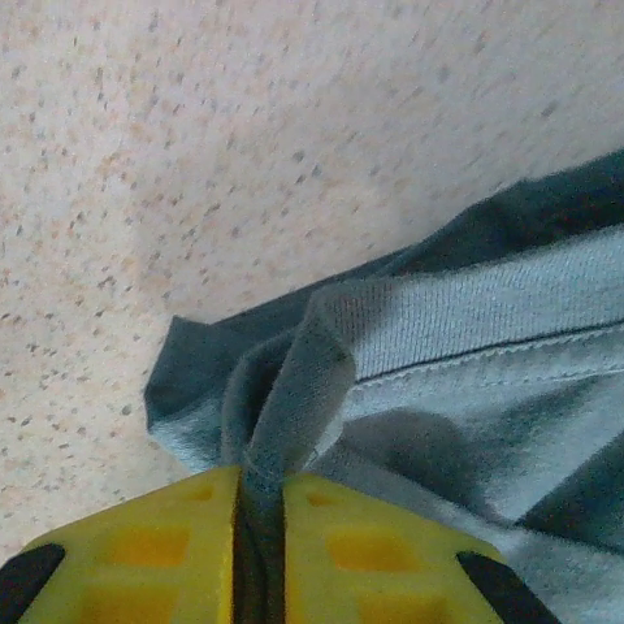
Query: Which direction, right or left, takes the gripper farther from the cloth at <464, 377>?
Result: left
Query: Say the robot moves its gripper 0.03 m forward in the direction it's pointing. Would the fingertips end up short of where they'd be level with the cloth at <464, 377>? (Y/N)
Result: N
